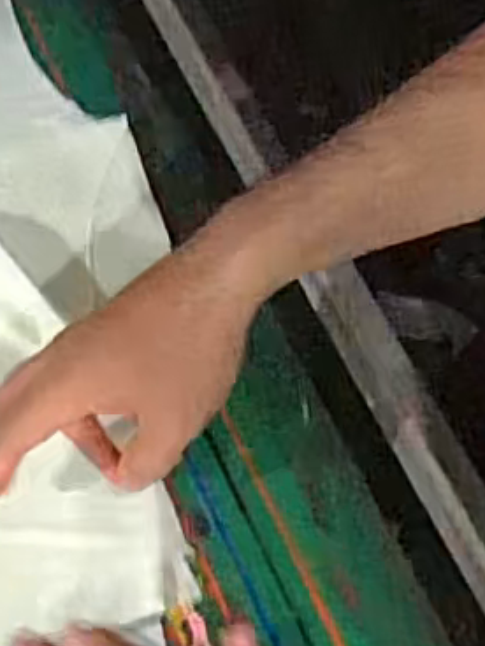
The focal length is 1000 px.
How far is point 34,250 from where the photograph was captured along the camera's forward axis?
23.23 inches

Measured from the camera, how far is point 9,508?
1.728 ft

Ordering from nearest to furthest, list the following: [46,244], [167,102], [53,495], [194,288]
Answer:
[194,288]
[53,495]
[46,244]
[167,102]

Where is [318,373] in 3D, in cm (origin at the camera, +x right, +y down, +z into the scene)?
(4.5, 3.0, 59.6)

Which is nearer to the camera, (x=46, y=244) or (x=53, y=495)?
(x=53, y=495)

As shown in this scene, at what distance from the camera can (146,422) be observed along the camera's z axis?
45.3 centimetres

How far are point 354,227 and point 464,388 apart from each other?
0.952 ft

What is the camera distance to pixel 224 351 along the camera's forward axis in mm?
452

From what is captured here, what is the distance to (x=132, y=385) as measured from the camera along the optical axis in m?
0.45

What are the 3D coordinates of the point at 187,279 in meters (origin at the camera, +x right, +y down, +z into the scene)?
(-0.025, -0.019, 0.450)

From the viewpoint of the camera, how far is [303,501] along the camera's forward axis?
22.17 inches

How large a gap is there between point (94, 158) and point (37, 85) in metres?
0.07

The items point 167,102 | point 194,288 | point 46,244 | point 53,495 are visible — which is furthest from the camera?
point 167,102

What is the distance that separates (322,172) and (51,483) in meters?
0.23

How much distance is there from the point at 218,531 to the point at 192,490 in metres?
0.03

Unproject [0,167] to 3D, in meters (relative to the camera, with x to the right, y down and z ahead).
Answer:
(-0.150, -0.096, 0.617)

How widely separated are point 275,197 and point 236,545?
196mm

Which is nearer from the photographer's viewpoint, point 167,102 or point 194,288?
point 194,288

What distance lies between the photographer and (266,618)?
20.10 inches

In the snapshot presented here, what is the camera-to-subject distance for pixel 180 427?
0.46 m

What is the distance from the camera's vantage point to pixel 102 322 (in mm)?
460

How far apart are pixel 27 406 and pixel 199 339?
0.284 feet
